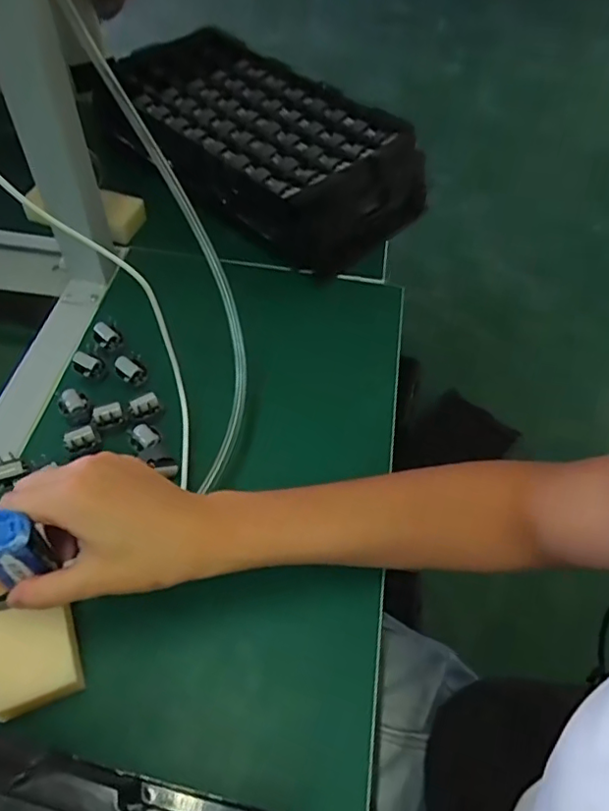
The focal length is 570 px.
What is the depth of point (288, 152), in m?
0.62
